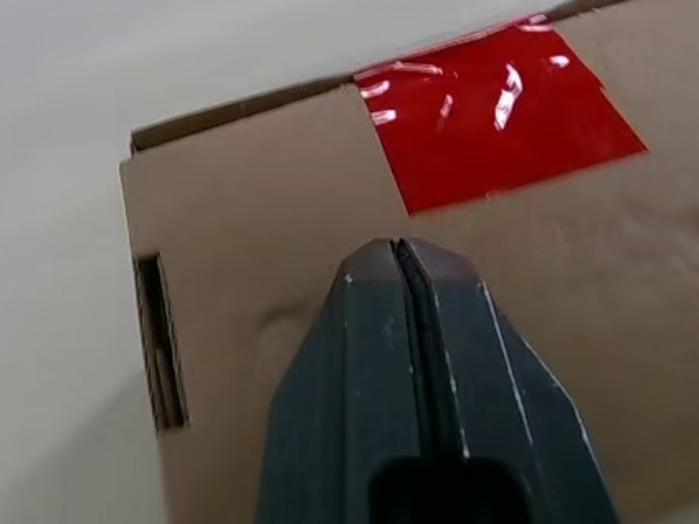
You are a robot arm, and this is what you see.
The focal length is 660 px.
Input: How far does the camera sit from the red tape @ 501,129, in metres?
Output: Around 0.119 m.
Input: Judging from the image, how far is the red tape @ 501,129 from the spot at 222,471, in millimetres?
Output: ~76 mm
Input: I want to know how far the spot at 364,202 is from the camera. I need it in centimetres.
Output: Estimated at 11.2 cm.
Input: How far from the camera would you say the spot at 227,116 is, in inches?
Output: The spot at 227,116 sits about 5.0 in away.
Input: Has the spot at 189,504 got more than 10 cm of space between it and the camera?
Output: no
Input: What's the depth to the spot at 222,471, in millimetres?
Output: It's about 87 mm away.
